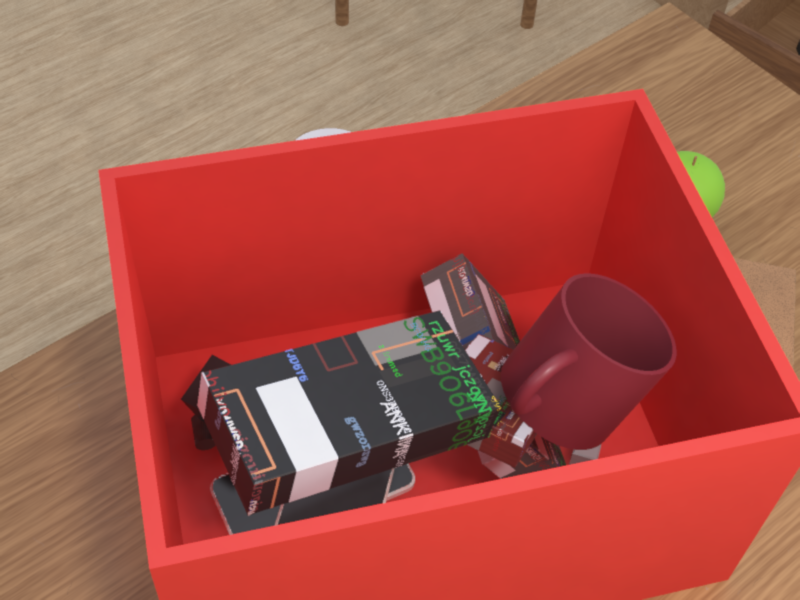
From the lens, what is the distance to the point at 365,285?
964 mm

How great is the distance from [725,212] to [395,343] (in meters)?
0.464

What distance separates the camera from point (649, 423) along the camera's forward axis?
94.9cm

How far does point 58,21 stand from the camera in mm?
2363

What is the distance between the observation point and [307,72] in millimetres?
2300

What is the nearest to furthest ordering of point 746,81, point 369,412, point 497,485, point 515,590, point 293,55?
1. point 497,485
2. point 369,412
3. point 515,590
4. point 746,81
5. point 293,55

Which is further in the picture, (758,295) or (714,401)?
(758,295)

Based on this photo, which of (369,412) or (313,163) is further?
(313,163)

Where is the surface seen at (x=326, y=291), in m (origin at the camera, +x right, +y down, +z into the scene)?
(-0.060, -0.007, 0.957)

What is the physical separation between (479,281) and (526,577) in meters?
0.259

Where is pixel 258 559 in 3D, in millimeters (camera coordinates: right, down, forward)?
(-79, 145, 652)

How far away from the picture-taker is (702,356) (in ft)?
2.712

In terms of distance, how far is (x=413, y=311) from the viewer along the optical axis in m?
1.010

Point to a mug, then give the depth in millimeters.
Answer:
[579, 369], 749 millimeters

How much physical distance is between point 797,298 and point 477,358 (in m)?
0.359

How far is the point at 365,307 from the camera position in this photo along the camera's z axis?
0.988m

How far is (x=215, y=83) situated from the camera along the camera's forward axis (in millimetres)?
2271

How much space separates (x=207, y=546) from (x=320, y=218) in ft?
1.041
